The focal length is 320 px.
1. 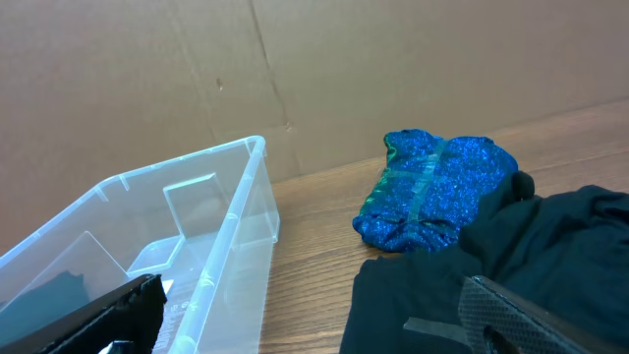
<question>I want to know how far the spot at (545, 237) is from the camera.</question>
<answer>about 27.9cm</answer>
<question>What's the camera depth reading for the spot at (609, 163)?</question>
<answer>about 40.9cm</answer>
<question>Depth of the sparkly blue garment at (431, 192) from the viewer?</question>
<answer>about 38.0cm</answer>
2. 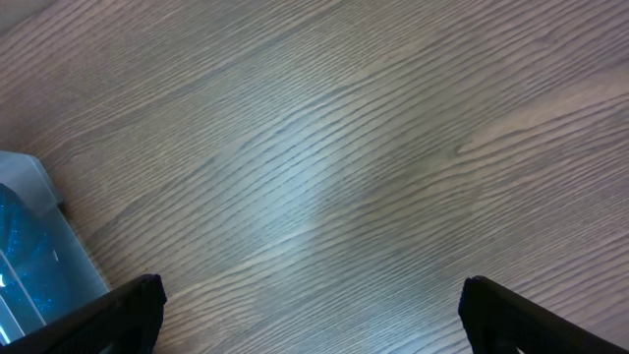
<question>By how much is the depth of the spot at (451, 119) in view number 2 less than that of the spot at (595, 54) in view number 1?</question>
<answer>19.2cm</answer>
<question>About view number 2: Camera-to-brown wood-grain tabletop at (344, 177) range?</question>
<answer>about 35.8cm</answer>
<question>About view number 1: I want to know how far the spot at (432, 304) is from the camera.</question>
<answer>about 25.9cm</answer>
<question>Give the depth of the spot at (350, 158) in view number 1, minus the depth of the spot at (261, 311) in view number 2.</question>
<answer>27.4cm</answer>
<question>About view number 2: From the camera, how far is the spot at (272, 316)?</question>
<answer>about 36.6cm</answer>
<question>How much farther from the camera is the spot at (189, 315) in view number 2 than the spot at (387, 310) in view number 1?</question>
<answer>11.2cm</answer>
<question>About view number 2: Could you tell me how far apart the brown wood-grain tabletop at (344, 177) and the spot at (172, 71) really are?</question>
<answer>about 23.4cm</answer>
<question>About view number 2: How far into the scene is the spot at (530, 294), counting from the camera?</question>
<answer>about 34.8cm</answer>
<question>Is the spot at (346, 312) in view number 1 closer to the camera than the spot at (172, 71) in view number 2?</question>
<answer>yes</answer>
